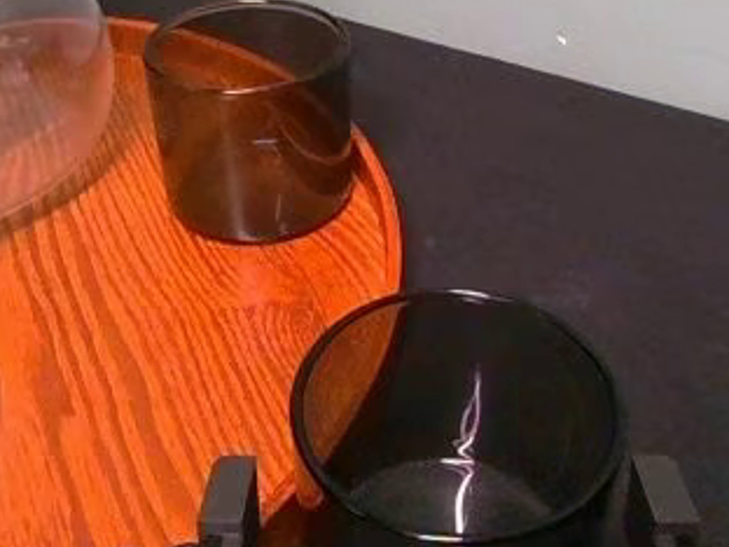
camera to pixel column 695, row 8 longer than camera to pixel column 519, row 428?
yep
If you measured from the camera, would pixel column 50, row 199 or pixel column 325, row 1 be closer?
pixel column 50, row 199
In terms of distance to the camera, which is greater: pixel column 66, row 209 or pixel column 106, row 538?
pixel column 66, row 209
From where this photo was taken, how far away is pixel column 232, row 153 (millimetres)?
281 mm
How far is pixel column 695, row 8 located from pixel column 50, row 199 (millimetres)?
260 mm
